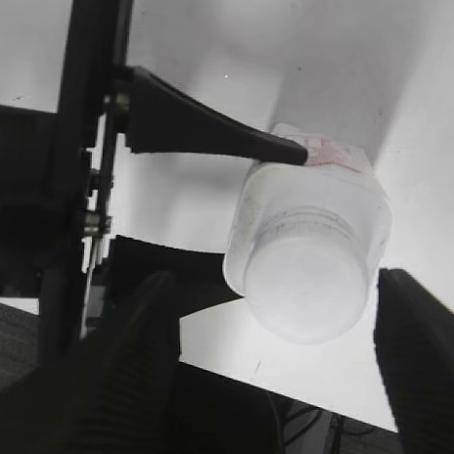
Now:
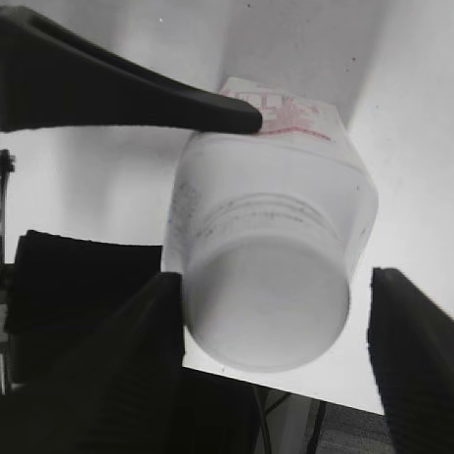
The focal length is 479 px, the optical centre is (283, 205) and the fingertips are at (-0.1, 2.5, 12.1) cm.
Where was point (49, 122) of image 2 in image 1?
[162, 149]
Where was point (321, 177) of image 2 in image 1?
[352, 198]
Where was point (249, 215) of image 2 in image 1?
[297, 222]
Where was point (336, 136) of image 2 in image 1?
[364, 170]
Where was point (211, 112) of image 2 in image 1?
[273, 147]
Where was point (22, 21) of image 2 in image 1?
[149, 77]
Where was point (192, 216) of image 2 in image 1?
[253, 223]
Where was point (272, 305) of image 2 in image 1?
[310, 288]
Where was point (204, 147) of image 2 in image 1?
[266, 172]
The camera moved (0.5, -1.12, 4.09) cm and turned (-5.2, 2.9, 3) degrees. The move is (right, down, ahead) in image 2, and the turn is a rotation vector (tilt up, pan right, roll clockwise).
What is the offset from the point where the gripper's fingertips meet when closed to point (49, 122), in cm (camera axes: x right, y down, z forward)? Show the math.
In image 1: (162, 149)
Lens distortion: small
Corrected for the turn = (162, 149) rotated by (5.2, -2.9, -3) degrees = (130, 110)
Parallax in x = 130 - 49 = 81 px
Pixels from centre = 130 - 283 = -153 px
Depth = (focal length * move right - pixels from centre * move ahead) / parallax = (479 * 0.5 - (-153) * 4.09) / 81 = (239.5 - (-625.77)) / 81 = 865.27 / 81 = 10.7 cm
Right of the camera = (x - centre x) * depth / focal length = (49 - 283) * 10.7 / 479 = -5.2 cm
Down from the camera = (y - centre y) * depth / focal length = (122 - 205) * 10.7 / 479 = -1.9 cm
From the fingertips = (right, down, depth) - fingertips = (-5.2, -1.9, 10.7) - (-0.1, 2.5, 12.1) = (-5.1, -4.4, -1.4) cm
Is that point where the fingertips would close? no
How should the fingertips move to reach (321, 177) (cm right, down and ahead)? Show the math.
In image 1: (352, 198)
Lens distortion: small
Corrected for the turn = (352, 198) rotated by (5.2, -2.9, -3) degrees = (326, 152)
Parallax in y = 152 - 177 = -25 px
Pixels from centre = 152 - 205 = -53 px
Depth = (focal length * move down - pixels from centre * move ahead) / parallax = (479 * (-1.12) - (-53) * 4.09) / (-25) = (-536.48 - (-216.77)) / (-25) = -319.71 / (-25) = 12.8 cm
Right of the camera = (x - centre x) * depth / focal length = (321 - 283) * 12.8 / 479 = 1.0 cm
Down from the camera = (y - centre y) * depth / focal length = (177 - 205) * 12.8 / 479 = -0.7 cm
From the fingertips = (right, down, depth) - fingertips = (1.0, -0.7, 12.8) - (-0.1, 2.5, 12.1) = (1.1, -3.2, 0.7) cm
Is that point where the fingertips would close? no
